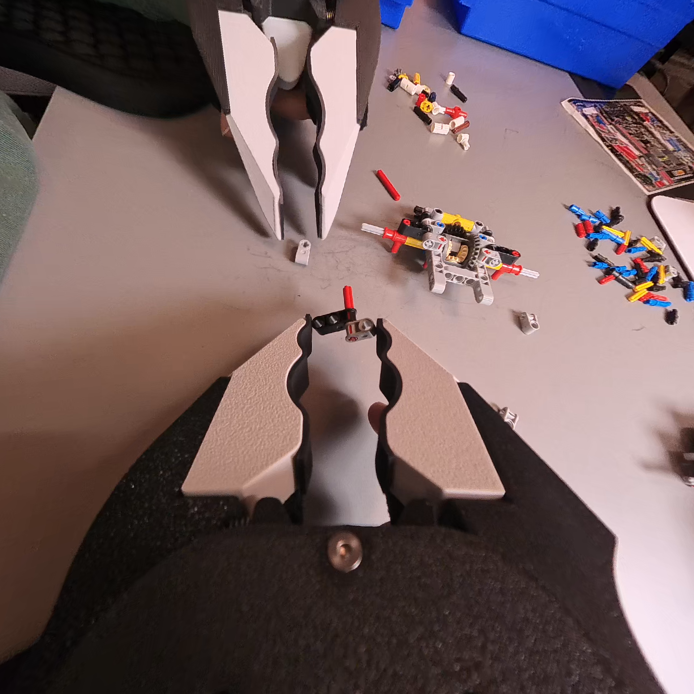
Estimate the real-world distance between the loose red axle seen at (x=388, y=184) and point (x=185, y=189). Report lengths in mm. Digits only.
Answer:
147
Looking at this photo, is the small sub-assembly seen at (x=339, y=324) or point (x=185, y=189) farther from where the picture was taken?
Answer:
point (x=185, y=189)
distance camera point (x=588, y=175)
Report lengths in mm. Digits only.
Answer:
320
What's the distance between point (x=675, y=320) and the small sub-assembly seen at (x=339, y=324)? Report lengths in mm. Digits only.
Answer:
301
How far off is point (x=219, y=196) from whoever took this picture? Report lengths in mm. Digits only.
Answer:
197
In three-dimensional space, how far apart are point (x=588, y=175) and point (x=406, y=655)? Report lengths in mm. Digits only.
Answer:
446
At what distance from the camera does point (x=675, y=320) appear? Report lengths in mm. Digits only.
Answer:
247
